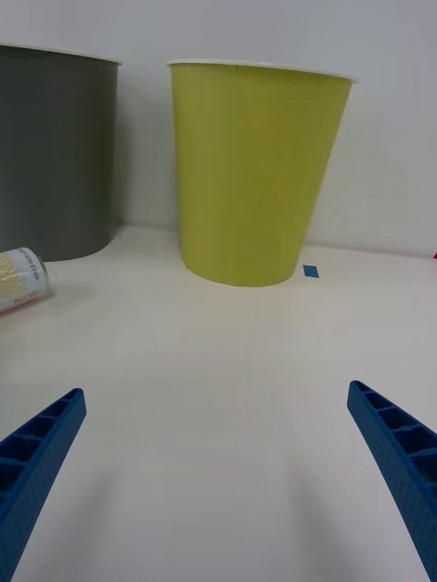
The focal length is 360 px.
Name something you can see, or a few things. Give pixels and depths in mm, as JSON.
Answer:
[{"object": "light green bin", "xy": [257, 174], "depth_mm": 358}, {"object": "gray bin", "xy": [55, 150], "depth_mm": 386}]

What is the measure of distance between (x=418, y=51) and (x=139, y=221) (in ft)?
1.481

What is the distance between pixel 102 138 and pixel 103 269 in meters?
0.157

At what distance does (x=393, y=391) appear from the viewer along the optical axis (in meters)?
0.295

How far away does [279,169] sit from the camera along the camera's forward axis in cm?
35.7

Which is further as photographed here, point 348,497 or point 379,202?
point 379,202

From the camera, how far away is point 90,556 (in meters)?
0.173

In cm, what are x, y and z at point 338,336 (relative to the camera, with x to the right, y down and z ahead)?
(12.2, 4.5, 35.9)

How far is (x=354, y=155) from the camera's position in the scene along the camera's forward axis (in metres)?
0.518

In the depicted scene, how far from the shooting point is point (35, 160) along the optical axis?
0.383 meters

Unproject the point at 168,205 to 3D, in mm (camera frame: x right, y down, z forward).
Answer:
(-78, -138, 574)

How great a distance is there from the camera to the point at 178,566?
0.172 metres

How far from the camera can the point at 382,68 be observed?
1.517 feet

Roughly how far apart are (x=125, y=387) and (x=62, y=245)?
0.821ft

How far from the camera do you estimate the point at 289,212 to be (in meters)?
0.390

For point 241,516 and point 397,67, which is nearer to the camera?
point 241,516

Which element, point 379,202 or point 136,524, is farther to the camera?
point 379,202

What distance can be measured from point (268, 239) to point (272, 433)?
0.221 meters
